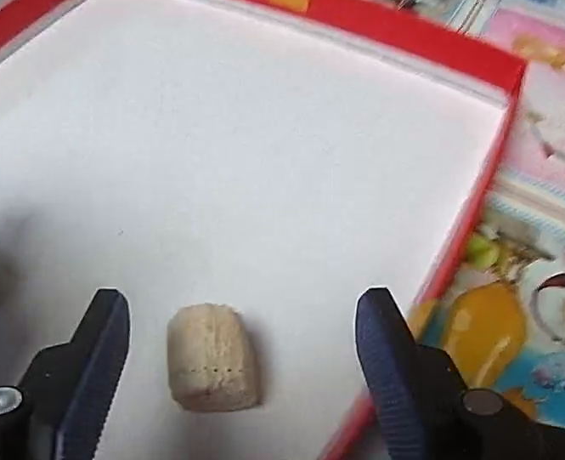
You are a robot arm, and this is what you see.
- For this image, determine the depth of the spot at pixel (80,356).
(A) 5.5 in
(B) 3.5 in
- B
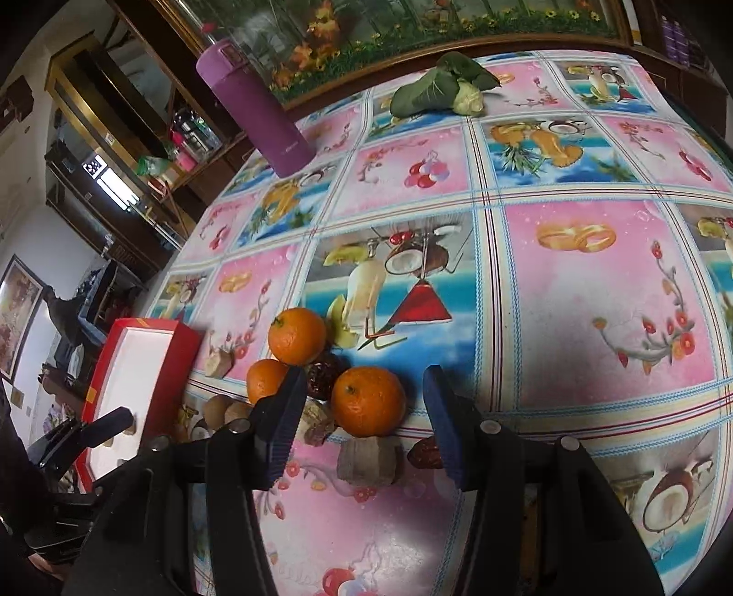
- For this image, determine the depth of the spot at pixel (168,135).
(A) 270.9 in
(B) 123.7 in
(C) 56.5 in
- C
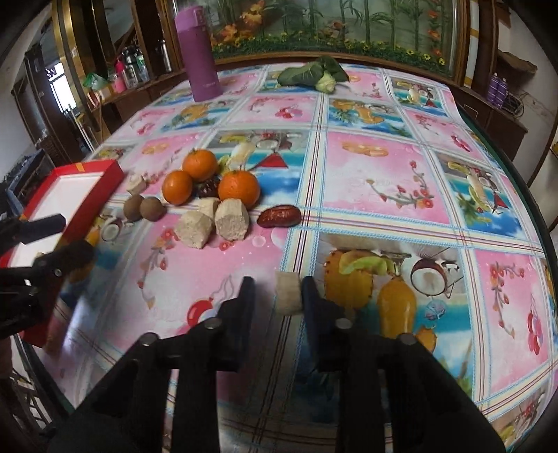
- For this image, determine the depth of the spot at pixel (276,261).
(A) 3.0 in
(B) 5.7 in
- B
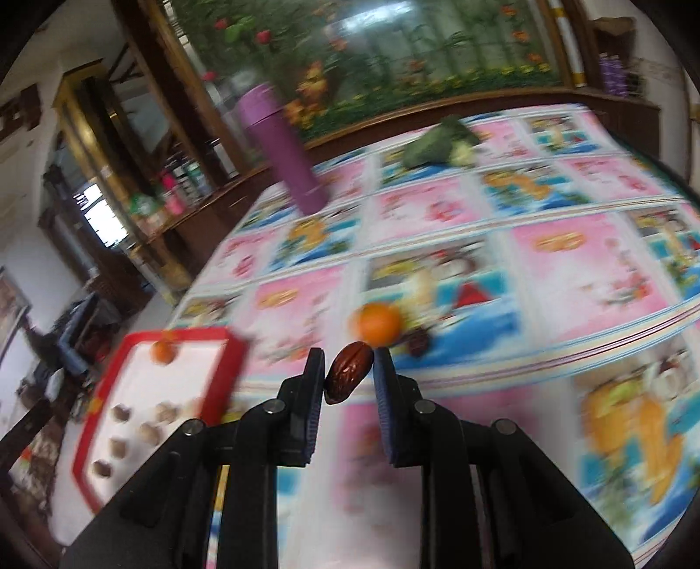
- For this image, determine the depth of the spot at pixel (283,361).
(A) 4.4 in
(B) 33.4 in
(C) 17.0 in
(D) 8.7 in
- D
